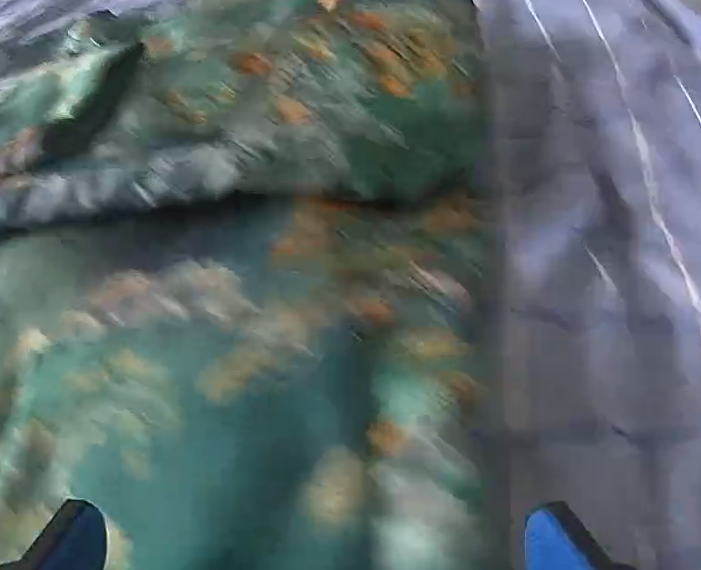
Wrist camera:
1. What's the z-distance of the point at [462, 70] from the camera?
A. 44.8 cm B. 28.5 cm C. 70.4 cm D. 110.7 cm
B.
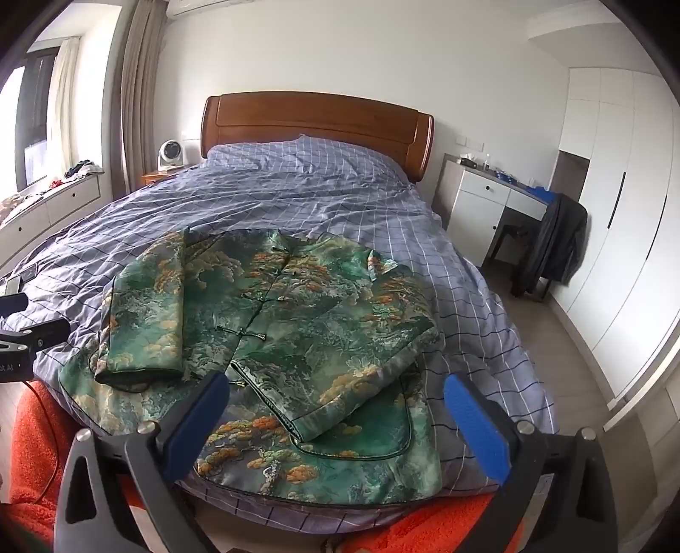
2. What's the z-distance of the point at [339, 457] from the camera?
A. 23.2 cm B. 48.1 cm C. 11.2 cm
A.
